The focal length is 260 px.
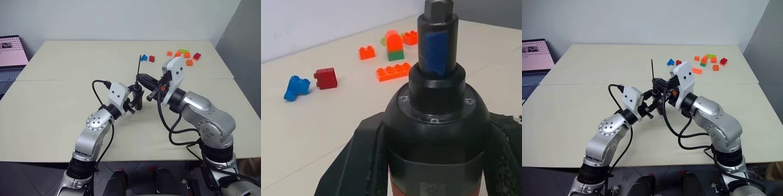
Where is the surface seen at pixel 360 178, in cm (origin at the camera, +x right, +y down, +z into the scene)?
(-0.7, 1.9, 6.3)

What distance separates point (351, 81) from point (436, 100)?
0.40 metres

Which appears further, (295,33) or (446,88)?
(295,33)

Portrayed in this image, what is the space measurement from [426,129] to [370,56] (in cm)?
49.6

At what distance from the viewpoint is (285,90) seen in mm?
467

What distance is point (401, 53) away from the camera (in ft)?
1.72

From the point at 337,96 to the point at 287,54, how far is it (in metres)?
0.30

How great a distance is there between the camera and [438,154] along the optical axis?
0.239ft

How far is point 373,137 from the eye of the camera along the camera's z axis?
0.08 meters

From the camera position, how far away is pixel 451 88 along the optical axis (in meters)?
0.07

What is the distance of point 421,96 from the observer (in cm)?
7.4

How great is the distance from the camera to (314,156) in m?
0.30

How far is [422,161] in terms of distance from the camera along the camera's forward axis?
0.07m

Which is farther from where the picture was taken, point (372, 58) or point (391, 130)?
point (372, 58)

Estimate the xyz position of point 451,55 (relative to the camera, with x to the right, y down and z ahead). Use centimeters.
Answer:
(1.7, -1.2, 7.1)

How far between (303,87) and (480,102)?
0.40 m

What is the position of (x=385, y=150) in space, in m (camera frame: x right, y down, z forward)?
(-0.001, 0.016, 0.081)

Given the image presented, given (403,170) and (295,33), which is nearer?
(403,170)

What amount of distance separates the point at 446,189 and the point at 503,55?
0.48 m

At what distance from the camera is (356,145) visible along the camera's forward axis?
0.239 feet

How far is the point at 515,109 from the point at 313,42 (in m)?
0.52
